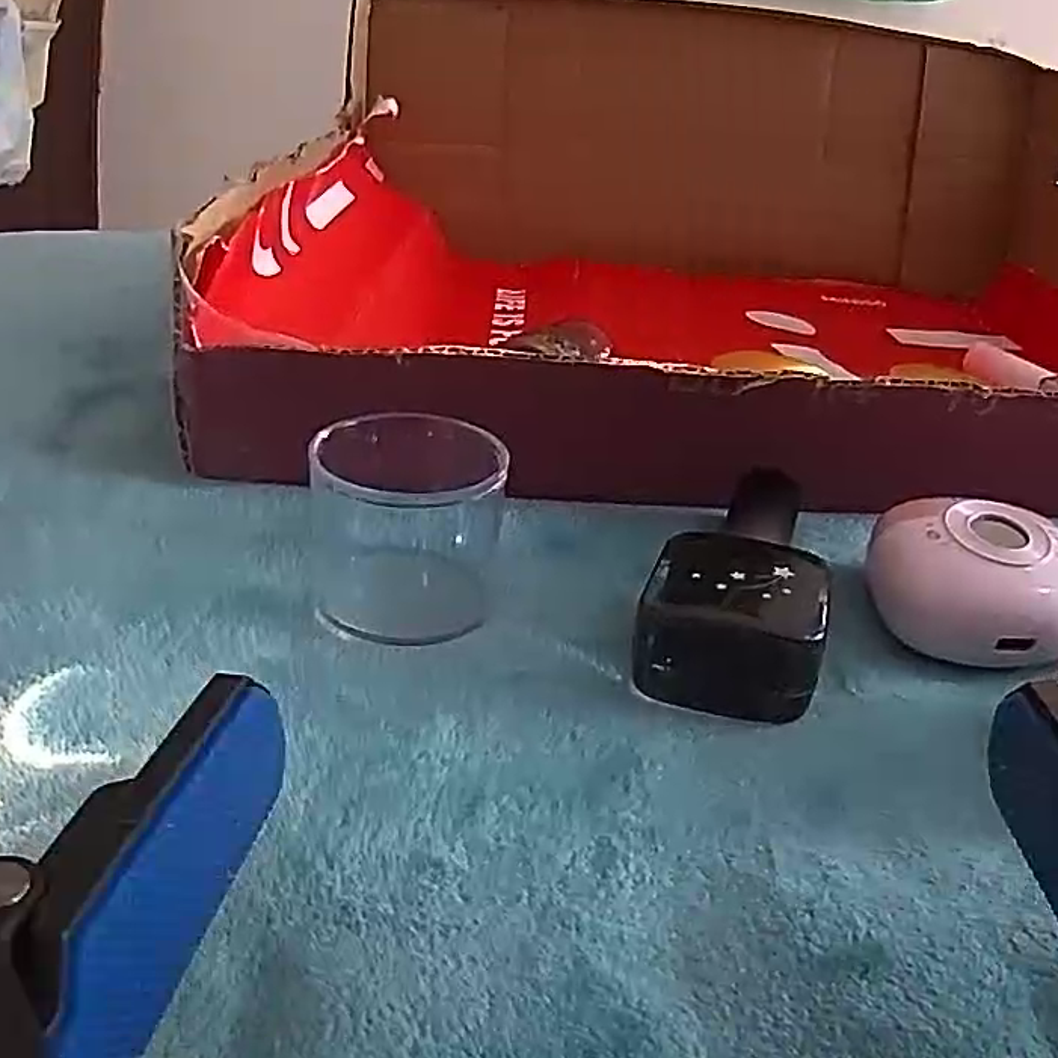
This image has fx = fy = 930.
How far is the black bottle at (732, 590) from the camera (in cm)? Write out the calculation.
Real size: about 3.3 cm
Opposite edges: (650, 574), (829, 610)
Size in the image = sqrt((829 - 650)^2 + (610 - 574)^2) = 183 px
Distance from the camera = focal length * real size / size in the image = 930 * 3.3 / 183 = 16.8 cm
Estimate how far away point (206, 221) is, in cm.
21.7
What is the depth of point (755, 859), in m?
0.129
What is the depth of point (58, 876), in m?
0.065
